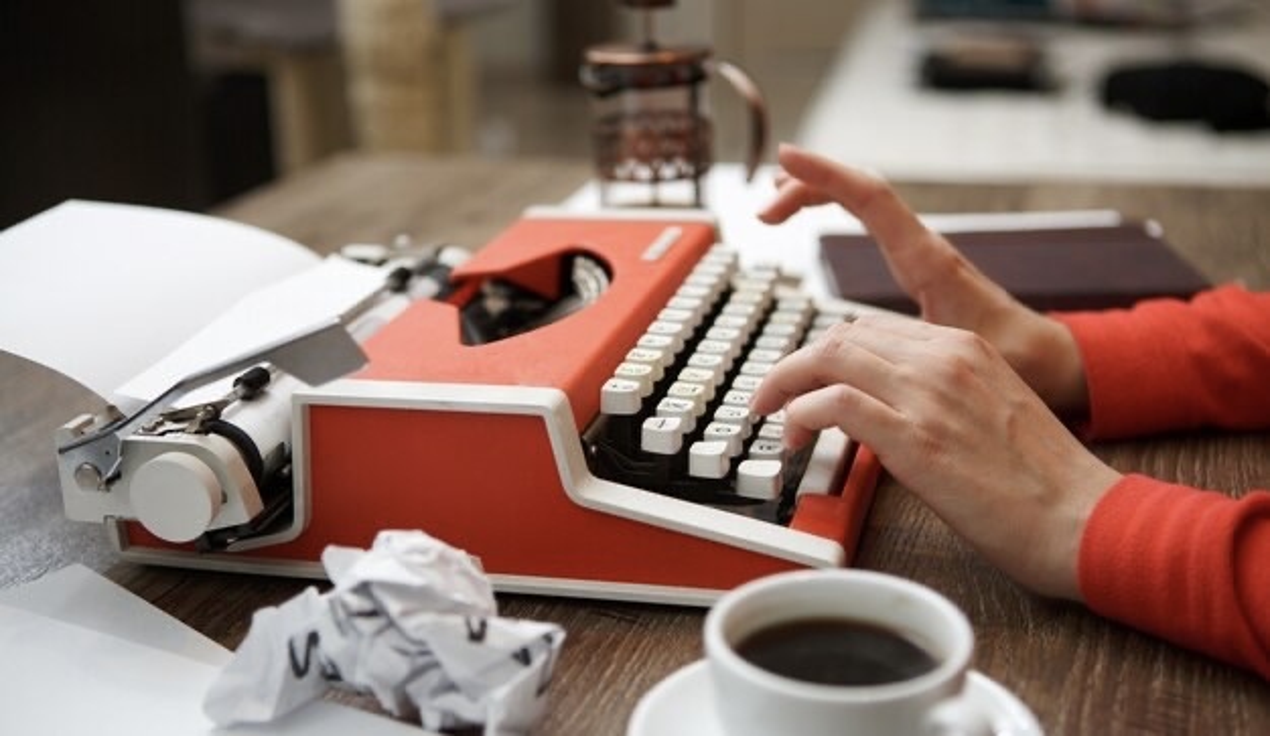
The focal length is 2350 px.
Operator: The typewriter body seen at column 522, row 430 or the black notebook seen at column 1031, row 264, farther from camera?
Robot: black notebook
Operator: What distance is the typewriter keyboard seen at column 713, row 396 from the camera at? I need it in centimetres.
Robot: 102.7
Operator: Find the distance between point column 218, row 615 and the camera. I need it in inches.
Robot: 37.8
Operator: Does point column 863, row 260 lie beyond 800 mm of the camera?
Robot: yes
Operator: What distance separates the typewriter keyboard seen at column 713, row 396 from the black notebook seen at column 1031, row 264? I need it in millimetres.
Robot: 364
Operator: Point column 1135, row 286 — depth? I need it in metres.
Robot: 1.269
